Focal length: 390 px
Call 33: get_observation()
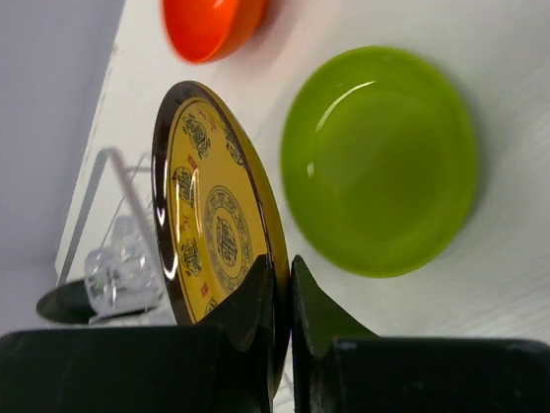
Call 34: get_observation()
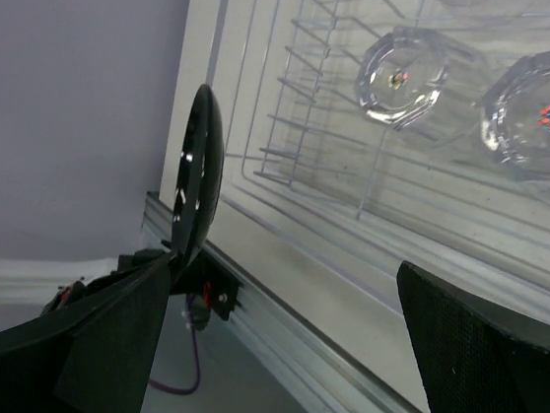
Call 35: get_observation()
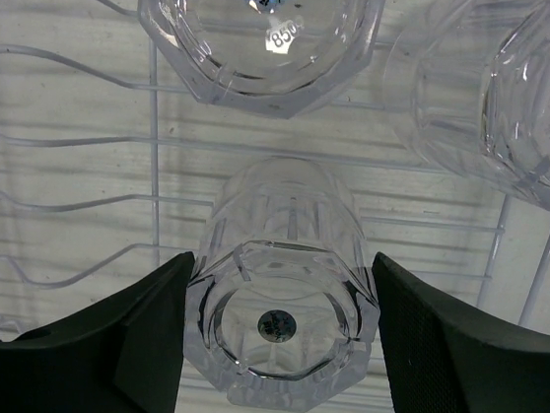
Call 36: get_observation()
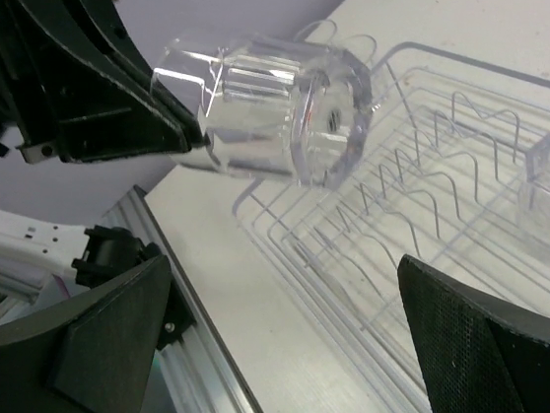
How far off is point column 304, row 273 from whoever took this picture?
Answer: 50.6 centimeters
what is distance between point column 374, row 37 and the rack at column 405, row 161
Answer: 29.8 centimeters
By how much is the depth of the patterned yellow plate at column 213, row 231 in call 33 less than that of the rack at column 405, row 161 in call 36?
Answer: 31.7 centimeters
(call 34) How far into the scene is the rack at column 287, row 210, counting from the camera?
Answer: 49.6 centimeters
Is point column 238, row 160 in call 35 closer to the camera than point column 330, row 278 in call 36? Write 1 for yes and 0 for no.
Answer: 1
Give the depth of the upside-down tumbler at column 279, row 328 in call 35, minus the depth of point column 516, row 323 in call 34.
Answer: 4.4 centimeters
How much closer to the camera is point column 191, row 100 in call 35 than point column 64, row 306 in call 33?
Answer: 23.5 centimeters
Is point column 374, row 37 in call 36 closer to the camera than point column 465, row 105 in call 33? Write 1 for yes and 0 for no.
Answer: 0
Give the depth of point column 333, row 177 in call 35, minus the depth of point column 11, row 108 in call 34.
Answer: -44.4 centimeters
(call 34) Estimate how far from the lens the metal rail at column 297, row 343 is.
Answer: 46.9 centimeters
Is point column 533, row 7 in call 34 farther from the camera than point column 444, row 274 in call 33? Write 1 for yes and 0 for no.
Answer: 1
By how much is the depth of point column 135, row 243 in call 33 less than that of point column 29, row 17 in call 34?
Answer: 31.6 centimeters
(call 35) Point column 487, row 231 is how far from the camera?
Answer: 22.2 centimeters
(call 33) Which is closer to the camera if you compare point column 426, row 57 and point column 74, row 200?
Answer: Point column 426, row 57
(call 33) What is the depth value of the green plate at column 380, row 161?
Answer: 25.6 centimeters
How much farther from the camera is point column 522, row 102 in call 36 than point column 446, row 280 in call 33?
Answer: 22.7 centimeters
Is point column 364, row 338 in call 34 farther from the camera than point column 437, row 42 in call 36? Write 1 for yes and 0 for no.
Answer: 0
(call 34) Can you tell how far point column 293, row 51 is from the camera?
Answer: 49.2 centimeters
